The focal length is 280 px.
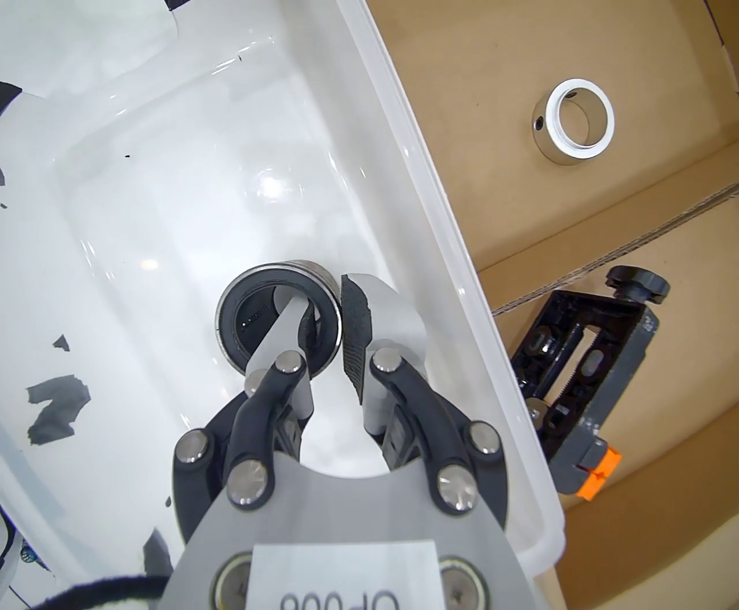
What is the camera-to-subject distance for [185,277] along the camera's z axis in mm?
176

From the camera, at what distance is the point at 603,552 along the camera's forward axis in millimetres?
174

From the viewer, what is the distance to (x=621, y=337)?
5.15 inches

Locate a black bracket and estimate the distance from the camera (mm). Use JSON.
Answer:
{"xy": [583, 375], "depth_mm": 140}

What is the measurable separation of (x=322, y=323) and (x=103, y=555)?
0.294 metres

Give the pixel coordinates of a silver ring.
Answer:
(545, 130)

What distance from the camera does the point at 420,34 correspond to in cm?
15.9

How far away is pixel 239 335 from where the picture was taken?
126 millimetres

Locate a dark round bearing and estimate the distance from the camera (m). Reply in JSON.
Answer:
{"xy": [231, 324], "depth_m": 0.124}

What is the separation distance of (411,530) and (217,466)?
0.049 metres

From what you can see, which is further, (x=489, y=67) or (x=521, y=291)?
(x=489, y=67)

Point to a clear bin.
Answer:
(427, 190)

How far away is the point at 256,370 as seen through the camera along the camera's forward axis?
3.41 inches

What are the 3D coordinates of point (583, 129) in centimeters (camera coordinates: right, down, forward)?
(14.7, -10.9, 16.9)

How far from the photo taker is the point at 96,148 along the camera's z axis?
163 mm

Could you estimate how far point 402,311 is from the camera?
10.3 cm

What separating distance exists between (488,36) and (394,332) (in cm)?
19.7

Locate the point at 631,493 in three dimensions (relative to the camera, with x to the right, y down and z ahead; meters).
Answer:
(0.217, 0.158, 0.197)

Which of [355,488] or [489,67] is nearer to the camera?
[355,488]

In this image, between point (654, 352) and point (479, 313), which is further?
point (654, 352)

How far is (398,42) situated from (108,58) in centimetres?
18.1
